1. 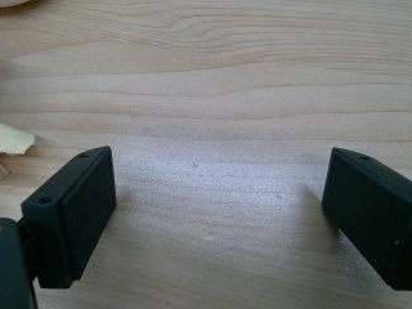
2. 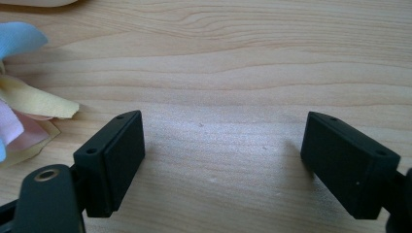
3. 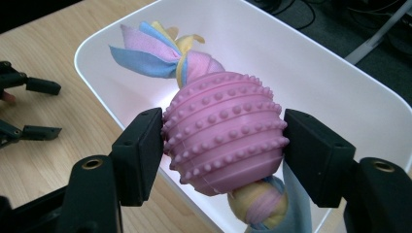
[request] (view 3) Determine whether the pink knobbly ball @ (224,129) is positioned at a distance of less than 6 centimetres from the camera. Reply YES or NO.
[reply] NO
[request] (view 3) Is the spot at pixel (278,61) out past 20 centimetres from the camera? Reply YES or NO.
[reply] YES
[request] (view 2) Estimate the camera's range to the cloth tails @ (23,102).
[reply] From where the picture was taken, the cloth tails @ (23,102) is about 9.5 centimetres away.
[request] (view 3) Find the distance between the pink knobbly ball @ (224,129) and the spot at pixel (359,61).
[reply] In the real scene, the pink knobbly ball @ (224,129) and the spot at pixel (359,61) are separated by 148.5 centimetres, point to point.
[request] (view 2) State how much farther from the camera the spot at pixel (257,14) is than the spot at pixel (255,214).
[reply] The camera's distance to the spot at pixel (257,14) is greater than its distance to the spot at pixel (255,214) by 5.8 centimetres.
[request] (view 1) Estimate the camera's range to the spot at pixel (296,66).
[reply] The spot at pixel (296,66) has a depth from the camera of 13.1 centimetres.
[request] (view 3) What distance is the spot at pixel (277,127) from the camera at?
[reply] In camera coordinates, the spot at pixel (277,127) has a depth of 8.6 centimetres.
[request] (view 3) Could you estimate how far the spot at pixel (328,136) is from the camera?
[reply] Seen from the camera, the spot at pixel (328,136) lies at a depth of 7.6 centimetres.
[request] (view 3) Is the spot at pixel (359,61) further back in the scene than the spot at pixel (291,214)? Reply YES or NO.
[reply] YES
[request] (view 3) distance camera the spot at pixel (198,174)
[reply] From the lens, the spot at pixel (198,174) is about 8.2 centimetres away.
